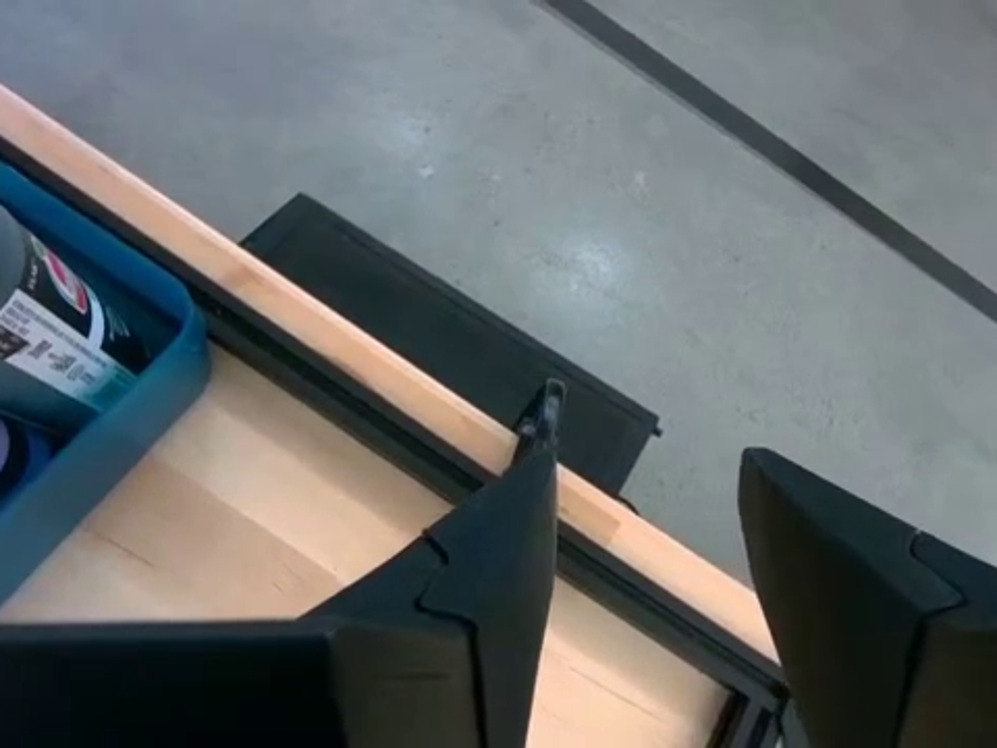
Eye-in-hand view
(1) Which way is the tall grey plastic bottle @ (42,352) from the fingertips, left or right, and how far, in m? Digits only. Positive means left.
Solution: 0.177
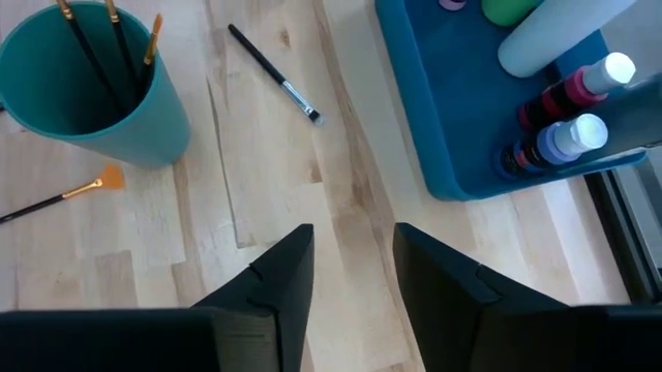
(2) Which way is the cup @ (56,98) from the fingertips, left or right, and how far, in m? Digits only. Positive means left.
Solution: 0.193
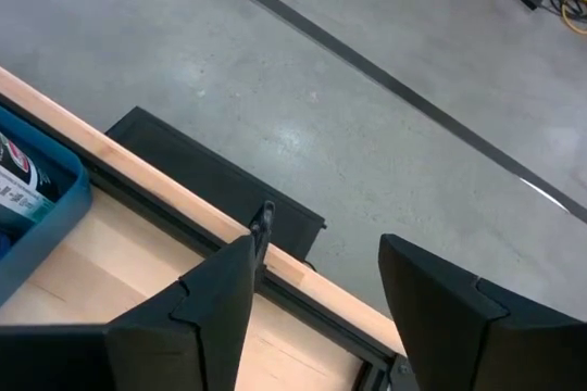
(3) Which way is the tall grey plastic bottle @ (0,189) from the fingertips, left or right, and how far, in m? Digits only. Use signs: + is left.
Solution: 0.178
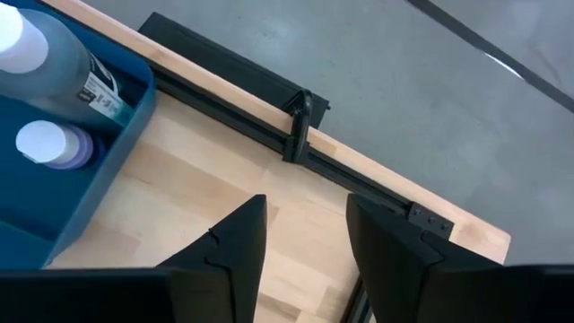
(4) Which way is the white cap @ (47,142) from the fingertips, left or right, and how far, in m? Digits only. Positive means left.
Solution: 0.163
